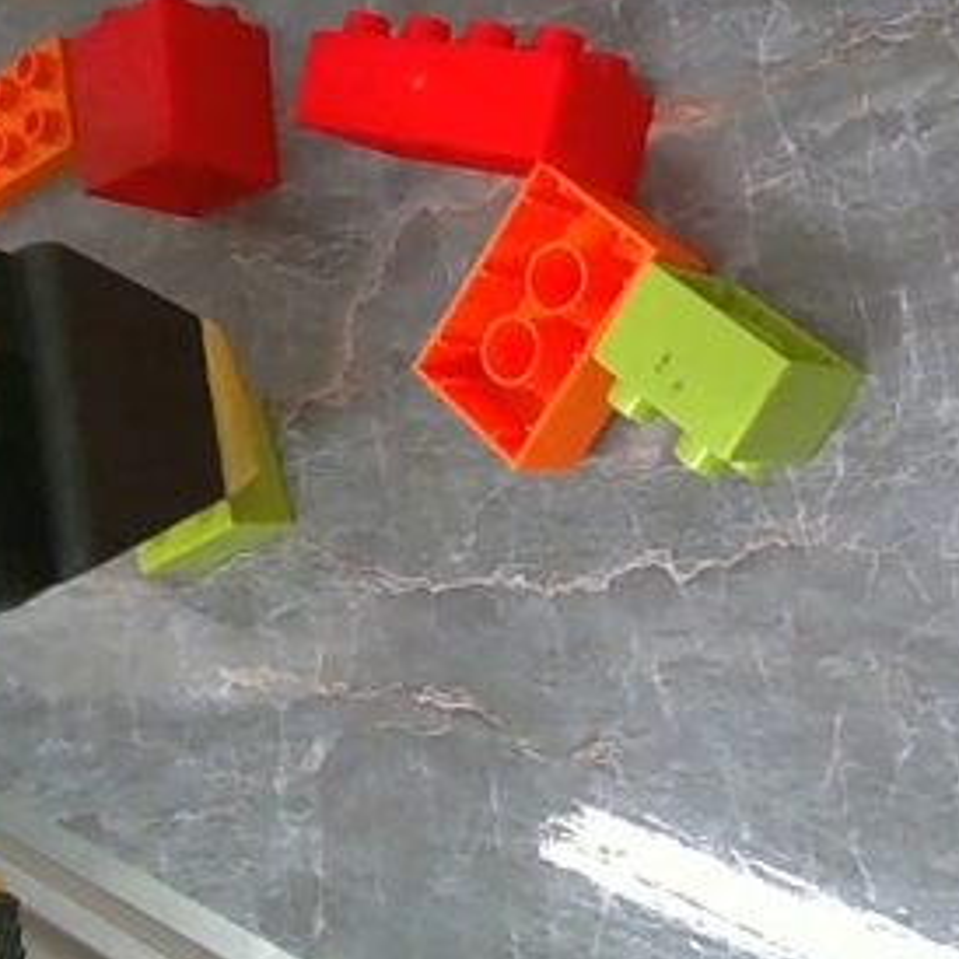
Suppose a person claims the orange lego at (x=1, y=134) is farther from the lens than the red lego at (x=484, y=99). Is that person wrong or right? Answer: Right
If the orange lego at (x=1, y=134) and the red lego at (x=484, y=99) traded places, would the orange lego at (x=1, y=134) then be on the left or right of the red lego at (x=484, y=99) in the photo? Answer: Right
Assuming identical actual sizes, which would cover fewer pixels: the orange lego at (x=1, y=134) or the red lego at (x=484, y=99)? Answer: The orange lego
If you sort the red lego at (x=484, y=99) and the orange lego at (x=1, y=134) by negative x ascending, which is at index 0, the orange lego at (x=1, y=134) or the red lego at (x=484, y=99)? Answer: The red lego
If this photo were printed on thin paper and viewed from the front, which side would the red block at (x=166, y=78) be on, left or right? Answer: Left
